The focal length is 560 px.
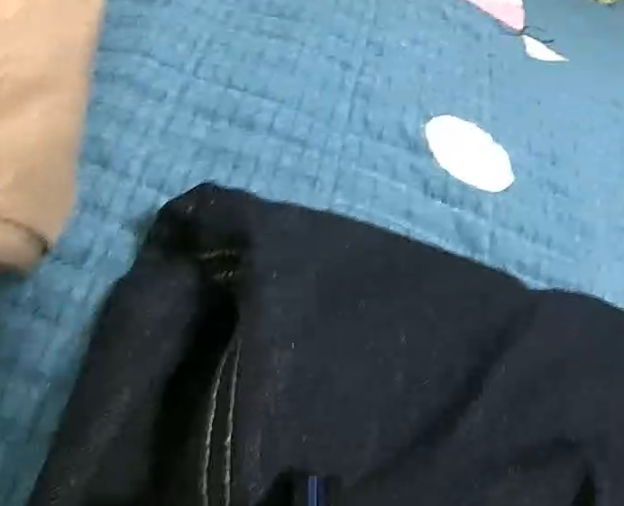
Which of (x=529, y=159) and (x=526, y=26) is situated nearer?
(x=529, y=159)

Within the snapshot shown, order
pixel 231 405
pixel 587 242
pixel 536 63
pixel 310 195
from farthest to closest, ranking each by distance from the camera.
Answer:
pixel 536 63 → pixel 587 242 → pixel 310 195 → pixel 231 405

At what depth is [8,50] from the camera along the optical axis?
0.413 ft

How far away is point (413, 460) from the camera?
12.5 centimetres

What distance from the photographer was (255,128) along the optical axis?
0.204 m

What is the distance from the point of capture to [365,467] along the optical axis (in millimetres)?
122

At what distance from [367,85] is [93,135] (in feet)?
0.383

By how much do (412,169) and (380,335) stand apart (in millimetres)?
100

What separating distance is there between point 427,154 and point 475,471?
5.40 inches

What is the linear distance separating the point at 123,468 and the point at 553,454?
4.46 inches

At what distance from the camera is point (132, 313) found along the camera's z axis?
0.128m

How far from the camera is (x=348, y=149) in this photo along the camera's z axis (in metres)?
0.213

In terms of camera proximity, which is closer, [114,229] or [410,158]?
[114,229]

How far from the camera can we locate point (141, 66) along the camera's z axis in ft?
0.670

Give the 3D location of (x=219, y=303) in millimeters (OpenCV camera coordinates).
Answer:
(-22, 12, 133)

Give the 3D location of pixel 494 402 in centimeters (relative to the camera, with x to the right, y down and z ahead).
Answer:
(4.9, 3.9, 13.9)

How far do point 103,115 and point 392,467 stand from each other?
6.07 inches

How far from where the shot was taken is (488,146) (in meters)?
0.238

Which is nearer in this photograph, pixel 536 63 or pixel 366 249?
pixel 366 249

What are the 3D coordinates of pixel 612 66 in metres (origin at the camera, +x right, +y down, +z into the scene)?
(0.207, -0.140, 0.331)

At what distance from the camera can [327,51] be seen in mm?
237

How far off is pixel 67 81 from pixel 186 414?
3.83 inches

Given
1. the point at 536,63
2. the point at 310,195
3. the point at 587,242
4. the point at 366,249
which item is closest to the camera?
the point at 366,249
